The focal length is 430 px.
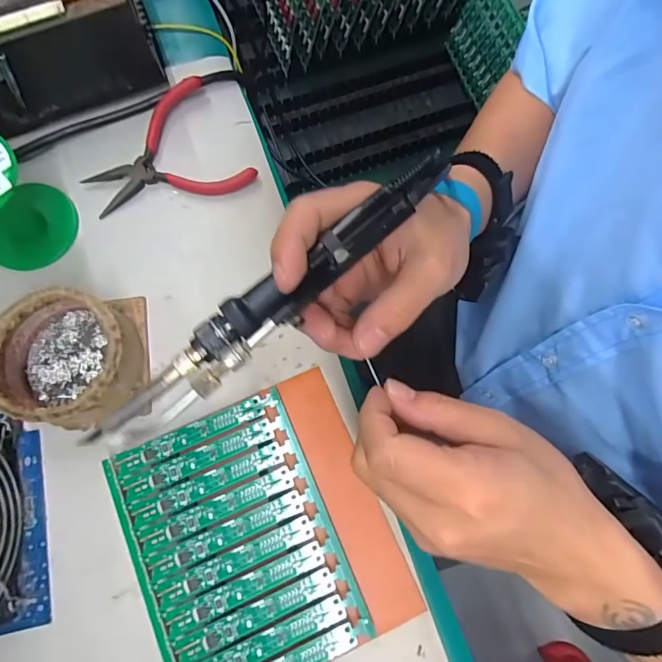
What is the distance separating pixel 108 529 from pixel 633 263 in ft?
1.21

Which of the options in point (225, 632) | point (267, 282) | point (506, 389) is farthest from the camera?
point (506, 389)

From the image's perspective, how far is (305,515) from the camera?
0.916ft

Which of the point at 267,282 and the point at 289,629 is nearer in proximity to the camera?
the point at 267,282

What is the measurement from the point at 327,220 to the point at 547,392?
26.1 centimetres

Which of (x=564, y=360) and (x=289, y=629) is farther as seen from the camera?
(x=564, y=360)

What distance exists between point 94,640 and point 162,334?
0.20 m

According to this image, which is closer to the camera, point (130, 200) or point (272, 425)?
point (272, 425)

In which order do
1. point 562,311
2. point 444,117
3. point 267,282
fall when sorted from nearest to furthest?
point 267,282
point 562,311
point 444,117

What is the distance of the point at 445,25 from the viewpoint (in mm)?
700

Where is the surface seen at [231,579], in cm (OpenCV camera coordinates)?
(-6.2, 15.5, 26.7)

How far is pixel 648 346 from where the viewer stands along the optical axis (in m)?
0.27

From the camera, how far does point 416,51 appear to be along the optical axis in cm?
70.7

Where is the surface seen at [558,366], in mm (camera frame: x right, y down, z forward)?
(181, 28, 340)

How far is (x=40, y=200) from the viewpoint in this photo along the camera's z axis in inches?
12.81

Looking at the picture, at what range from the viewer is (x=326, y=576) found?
271mm

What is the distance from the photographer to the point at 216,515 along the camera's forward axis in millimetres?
276

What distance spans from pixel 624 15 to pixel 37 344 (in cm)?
41.9

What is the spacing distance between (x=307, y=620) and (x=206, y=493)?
0.328 ft

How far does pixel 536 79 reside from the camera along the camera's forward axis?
13.12 inches

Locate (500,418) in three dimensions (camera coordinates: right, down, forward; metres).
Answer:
(0.086, 0.044, 0.218)

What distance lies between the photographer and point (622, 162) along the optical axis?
252 mm

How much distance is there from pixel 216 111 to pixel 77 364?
22.3cm
